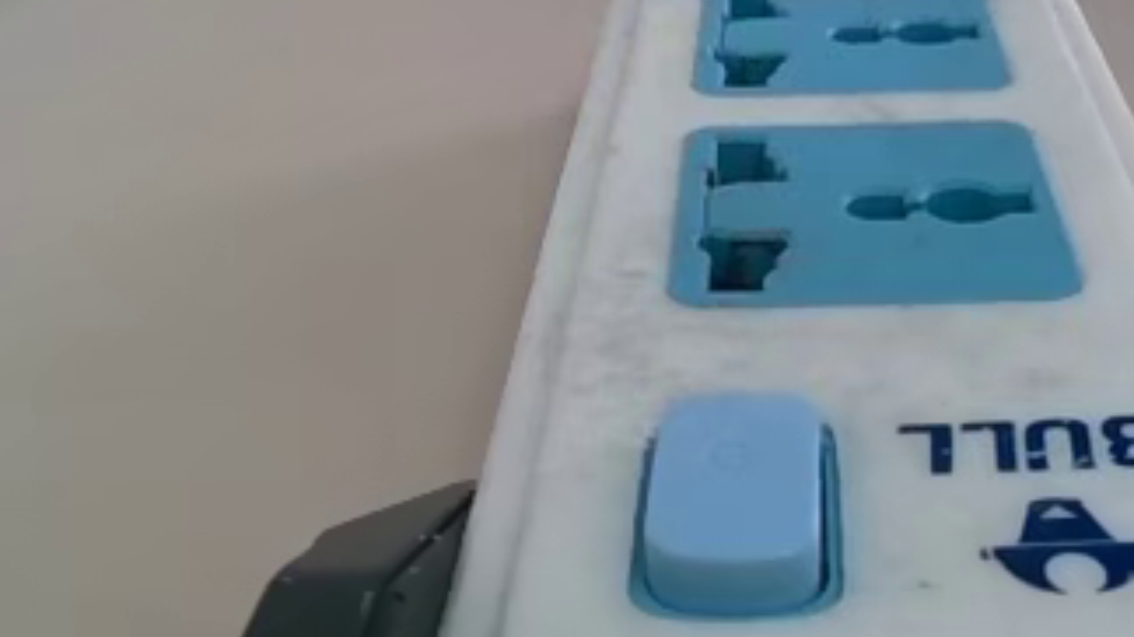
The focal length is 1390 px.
A gripper closing on the blue switch needs an opening of about 1.2 centimetres.
The blue switch is at a depth of 8.3 centimetres.
